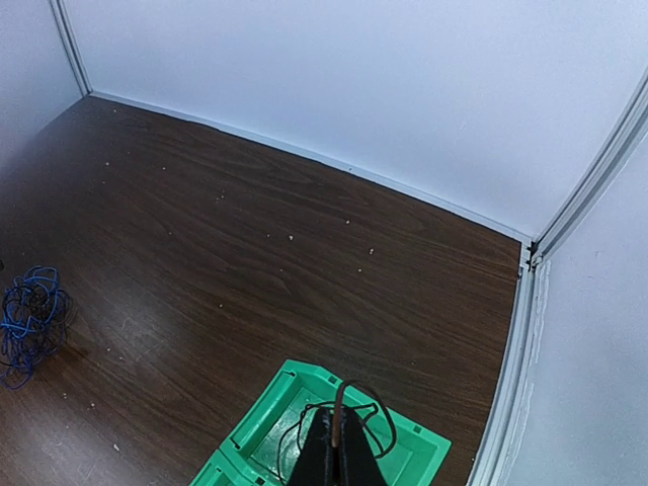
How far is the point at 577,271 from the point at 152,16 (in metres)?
0.836

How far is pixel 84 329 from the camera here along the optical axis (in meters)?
0.370

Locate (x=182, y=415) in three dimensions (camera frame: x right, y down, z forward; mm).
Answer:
(-163, 194, 325)

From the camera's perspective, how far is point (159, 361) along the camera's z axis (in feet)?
1.178

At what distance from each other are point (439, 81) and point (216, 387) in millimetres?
470

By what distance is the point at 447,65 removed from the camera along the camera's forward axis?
0.387 m

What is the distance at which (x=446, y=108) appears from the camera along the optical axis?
43.3 cm

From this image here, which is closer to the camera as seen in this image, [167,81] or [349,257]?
[349,257]

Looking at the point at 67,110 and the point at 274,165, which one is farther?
the point at 67,110

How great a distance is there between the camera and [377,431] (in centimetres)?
30.8

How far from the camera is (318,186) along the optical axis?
1.777 feet

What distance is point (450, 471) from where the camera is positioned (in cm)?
30.1

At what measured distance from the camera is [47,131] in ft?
2.105

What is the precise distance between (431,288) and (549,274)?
0.704 feet

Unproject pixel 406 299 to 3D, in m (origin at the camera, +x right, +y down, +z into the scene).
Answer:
(0.099, 0.075, 0.430)

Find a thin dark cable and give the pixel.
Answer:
[338, 402]

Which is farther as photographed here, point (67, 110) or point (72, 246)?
point (67, 110)

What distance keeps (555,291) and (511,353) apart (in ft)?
0.407
